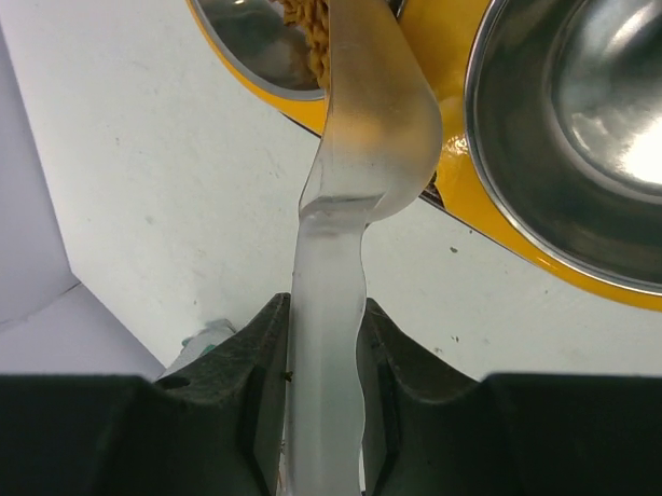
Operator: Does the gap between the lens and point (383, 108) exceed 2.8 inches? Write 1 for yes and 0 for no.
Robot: 1
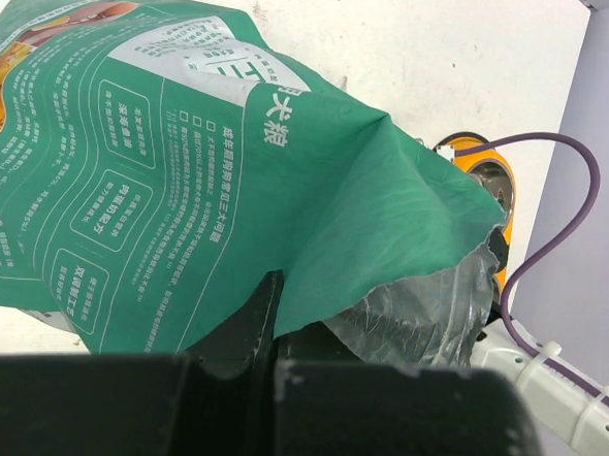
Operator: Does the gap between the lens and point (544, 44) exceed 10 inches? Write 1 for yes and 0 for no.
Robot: 1
